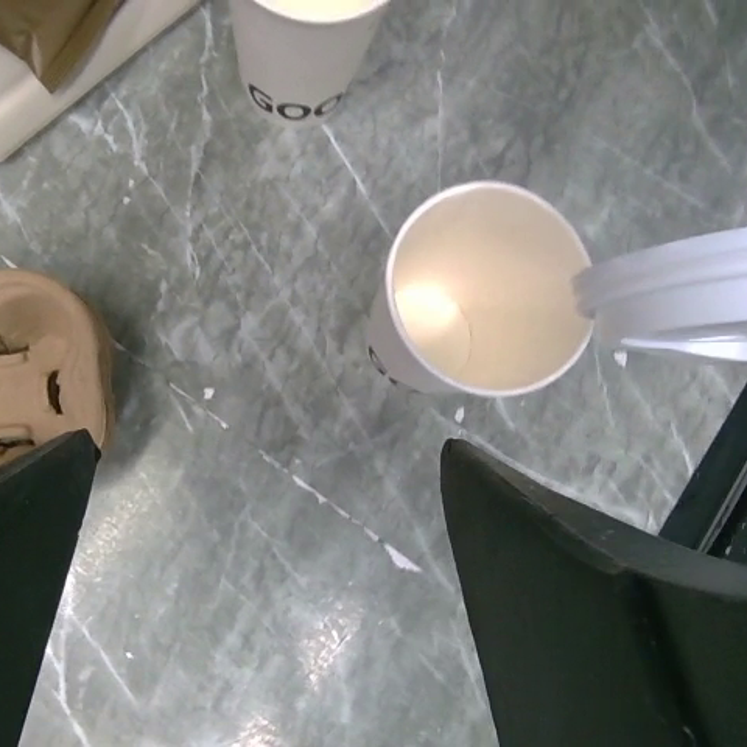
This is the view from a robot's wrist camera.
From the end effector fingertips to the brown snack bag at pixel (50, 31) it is 269 mm.
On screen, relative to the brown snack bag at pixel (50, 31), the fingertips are lower.
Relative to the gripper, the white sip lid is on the right.
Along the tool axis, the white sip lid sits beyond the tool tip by 16 mm.
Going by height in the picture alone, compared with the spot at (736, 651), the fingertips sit higher.
